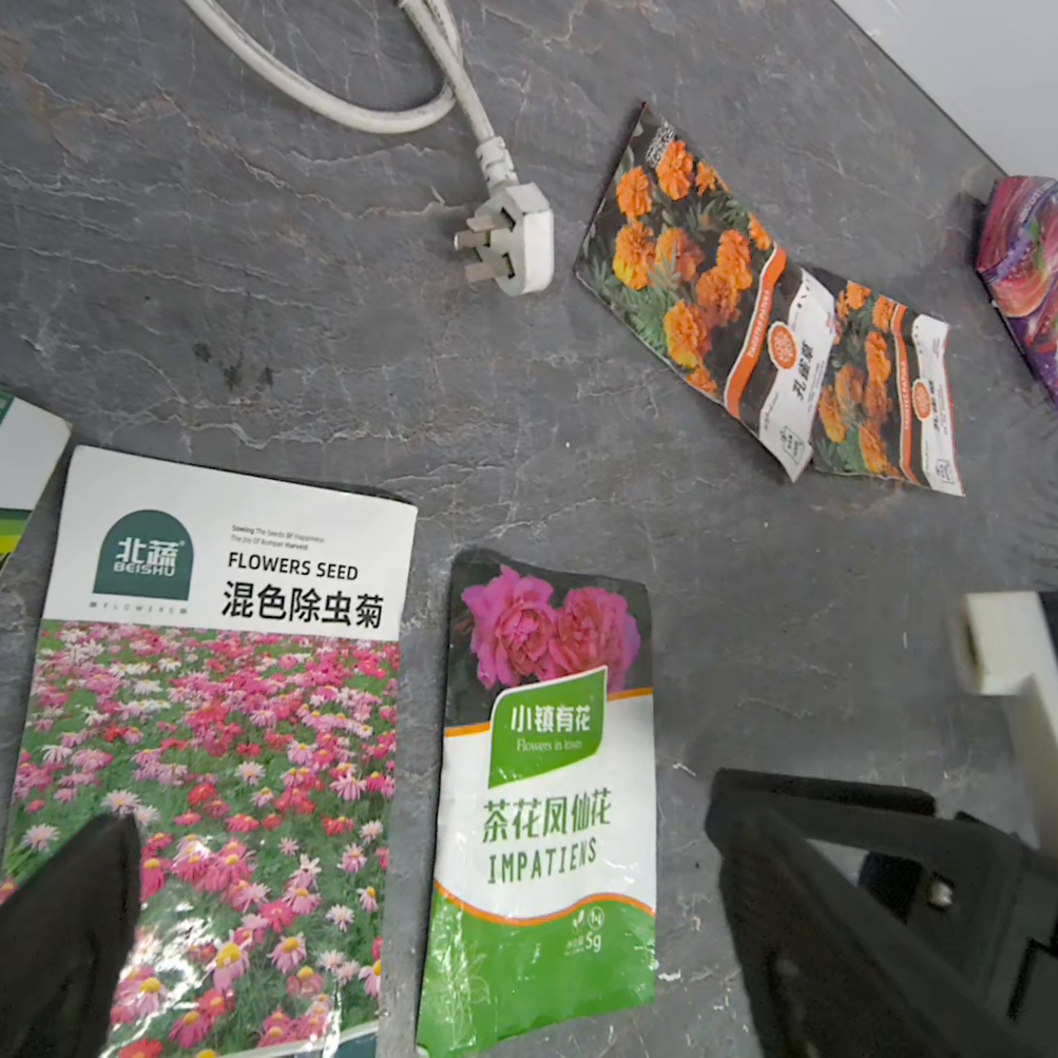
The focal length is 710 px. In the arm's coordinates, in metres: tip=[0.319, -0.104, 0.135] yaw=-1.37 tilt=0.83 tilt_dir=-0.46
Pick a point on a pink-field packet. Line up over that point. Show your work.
Pink-field packet: pixel (213, 722)
Spot straight below the gripper: (178, 686)
Gap right in the picture ≈ 0.010 m
Gap up in the picture ≈ -0.010 m
Picture right, in the arm's axes = (cos(yaw), sin(yaw)) = (cos(-1.37), sin(-1.37)) = (0.199, -0.980)
Picture up, in the arm's axes = (-sin(yaw), cos(yaw)) = (0.980, 0.199)
Move = gap right · picture right + gap up · picture up = 0.010 · (0.199, -0.980) + (-0.010) · (0.980, 0.199) = (-0.008, -0.012) m
Target = tip + move = (0.319, -0.104) + (-0.008, -0.012) = (0.311, -0.116) m
Length of the move = √((-0.008)² + (-0.012)²) = 0.014 m
Lined up already (within 0.02 m)? 0.014 < 0.02, so yes
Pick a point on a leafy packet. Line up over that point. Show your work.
Leafy packet: pixel (543, 813)
Spot straight below the gripper: (178, 686)
Gap right in the picture ≈ 0.130 m
Gap up in the picture ≈ -0.053 m
Picture right, in the arm's axes = (cos(yaw), sin(yaw)) = (cos(-1.37), sin(-1.37)) = (0.199, -0.980)
Picture up, in the arm's axes = (-sin(yaw), cos(yaw)) = (0.980, 0.199)
Move = gap right · picture right + gap up · picture up = 0.130 · (0.199, -0.980) + (-0.053) · (0.980, 0.199) = (-0.026, -0.138) m
Target = tip + move = (0.319, -0.104) + (-0.026, -0.138) = (0.293, -0.242) m
Length of the move = √((-0.026)² + (-0.138)²) = 0.140 m
Lined up already (within 0.02 m)? 0.140 ≥ 0.02, so no
